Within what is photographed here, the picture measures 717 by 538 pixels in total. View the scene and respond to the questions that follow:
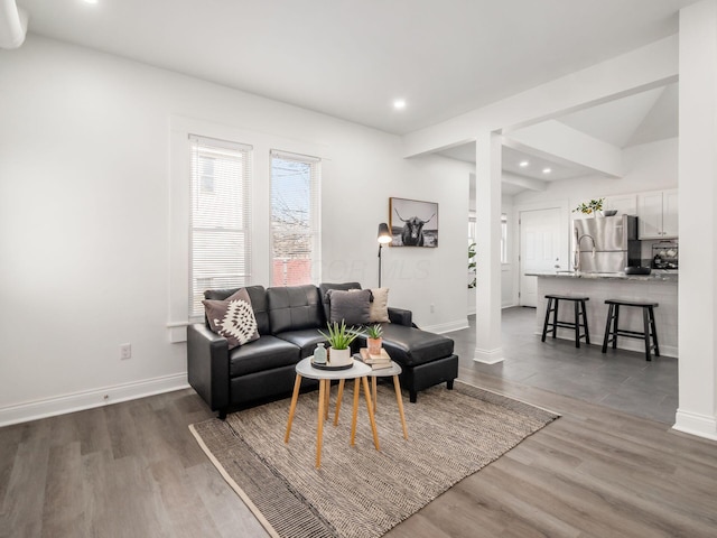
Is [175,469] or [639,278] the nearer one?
[175,469]

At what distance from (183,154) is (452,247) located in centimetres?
416

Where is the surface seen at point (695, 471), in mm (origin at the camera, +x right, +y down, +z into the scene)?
(1903, 1143, 2078)

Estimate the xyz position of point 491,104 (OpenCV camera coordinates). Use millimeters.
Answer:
(1475, -1824, 4086)

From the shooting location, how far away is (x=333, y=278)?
4.52 metres

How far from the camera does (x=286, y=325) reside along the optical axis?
361cm

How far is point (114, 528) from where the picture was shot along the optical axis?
166 cm

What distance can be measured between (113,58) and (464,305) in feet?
18.1

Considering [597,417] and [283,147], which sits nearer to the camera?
[597,417]

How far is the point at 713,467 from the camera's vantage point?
2.11 meters

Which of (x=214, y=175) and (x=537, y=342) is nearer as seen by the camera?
(x=214, y=175)

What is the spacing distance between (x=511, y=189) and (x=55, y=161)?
26.3 ft

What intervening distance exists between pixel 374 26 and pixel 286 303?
8.18 feet

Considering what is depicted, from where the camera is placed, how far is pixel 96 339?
3.03 metres

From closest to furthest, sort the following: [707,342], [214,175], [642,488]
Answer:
[642,488] < [707,342] < [214,175]

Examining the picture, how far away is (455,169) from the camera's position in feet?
20.0

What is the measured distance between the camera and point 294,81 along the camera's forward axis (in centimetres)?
356

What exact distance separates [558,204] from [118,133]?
795cm

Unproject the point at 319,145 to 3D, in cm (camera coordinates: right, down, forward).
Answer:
(-46, -147, 435)

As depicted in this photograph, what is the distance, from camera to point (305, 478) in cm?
201

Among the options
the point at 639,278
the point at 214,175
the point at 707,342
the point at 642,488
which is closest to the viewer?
the point at 642,488

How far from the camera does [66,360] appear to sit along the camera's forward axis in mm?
2912

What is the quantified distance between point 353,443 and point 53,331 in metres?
2.48
